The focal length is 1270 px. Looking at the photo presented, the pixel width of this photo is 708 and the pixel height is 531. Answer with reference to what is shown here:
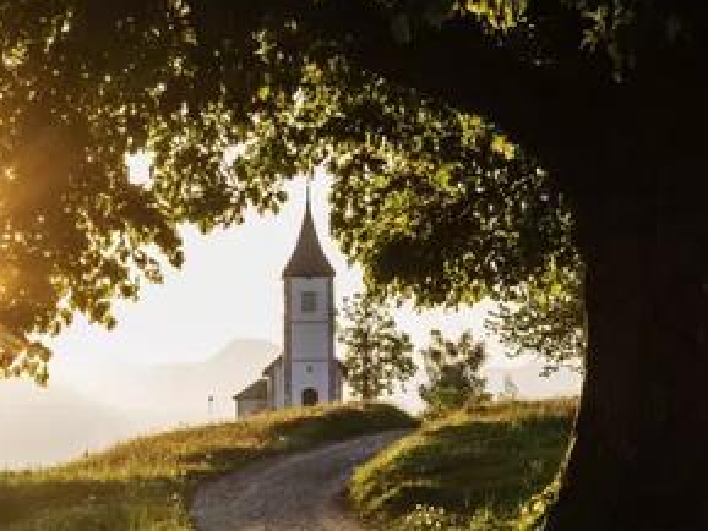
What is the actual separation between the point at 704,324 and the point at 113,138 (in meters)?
5.75

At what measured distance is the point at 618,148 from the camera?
36.6 ft

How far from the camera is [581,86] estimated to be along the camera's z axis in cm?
1140

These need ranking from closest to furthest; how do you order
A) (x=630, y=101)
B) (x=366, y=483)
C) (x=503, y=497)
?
(x=630, y=101) < (x=503, y=497) < (x=366, y=483)

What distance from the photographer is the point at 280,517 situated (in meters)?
23.5

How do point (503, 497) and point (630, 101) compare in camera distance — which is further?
point (503, 497)

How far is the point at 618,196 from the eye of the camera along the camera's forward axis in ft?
36.7

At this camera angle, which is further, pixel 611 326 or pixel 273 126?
pixel 273 126

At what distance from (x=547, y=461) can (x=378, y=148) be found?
1039 centimetres

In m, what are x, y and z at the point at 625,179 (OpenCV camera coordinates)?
(2.37, -0.75, 11.12)

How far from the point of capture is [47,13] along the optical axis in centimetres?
924

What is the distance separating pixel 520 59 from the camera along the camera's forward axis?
11638 millimetres

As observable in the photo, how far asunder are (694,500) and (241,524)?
43.1 ft

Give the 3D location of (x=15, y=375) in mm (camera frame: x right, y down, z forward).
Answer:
(-3156, 1030, 11717)

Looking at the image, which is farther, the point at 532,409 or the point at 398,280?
the point at 532,409

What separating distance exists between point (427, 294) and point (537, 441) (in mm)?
12067

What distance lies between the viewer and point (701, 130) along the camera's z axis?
10.9 meters

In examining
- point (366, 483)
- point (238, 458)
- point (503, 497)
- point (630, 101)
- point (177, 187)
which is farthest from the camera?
point (238, 458)

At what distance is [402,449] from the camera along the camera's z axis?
1195 inches

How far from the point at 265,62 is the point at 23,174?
8.18 feet

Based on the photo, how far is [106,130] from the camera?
39.9 feet

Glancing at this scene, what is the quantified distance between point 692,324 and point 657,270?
55cm

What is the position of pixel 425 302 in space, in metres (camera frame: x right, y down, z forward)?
(0.99, 0.52, 17.77)
